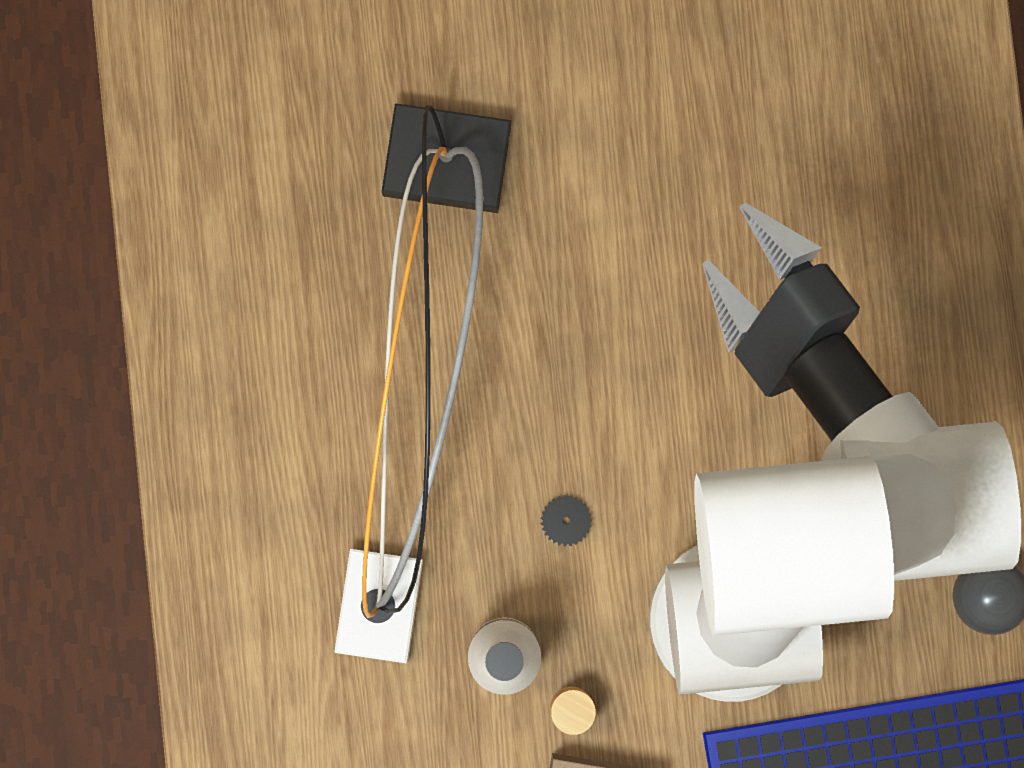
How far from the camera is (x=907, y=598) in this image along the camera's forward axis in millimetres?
2238

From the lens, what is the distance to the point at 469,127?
7.332ft

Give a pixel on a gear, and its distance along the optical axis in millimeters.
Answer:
[559,527], 2234 millimeters

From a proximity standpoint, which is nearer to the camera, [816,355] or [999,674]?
[816,355]

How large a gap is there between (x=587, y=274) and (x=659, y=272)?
2.49 inches

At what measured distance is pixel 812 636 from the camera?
6.734 ft

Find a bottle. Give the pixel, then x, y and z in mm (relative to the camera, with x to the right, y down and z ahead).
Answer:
[504, 656], at (-6, 213, 2003)

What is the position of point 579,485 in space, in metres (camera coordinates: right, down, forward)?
(0.059, 0.089, 2.244)

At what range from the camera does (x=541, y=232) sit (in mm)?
2260

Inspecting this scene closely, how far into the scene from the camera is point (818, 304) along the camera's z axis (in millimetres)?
1857

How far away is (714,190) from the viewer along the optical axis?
226.3cm

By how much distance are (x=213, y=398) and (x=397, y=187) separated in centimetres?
24.5

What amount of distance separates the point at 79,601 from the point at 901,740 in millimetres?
1187

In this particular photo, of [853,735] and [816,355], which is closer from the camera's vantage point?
[816,355]

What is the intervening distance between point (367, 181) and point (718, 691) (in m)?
0.540

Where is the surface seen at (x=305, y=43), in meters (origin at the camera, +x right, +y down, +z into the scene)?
(-0.183, -0.301, 2.272)

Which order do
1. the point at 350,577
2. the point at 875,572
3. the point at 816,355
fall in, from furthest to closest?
the point at 350,577 > the point at 816,355 > the point at 875,572

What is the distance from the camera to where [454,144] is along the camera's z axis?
223.4 cm

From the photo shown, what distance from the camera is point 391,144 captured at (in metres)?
2.234
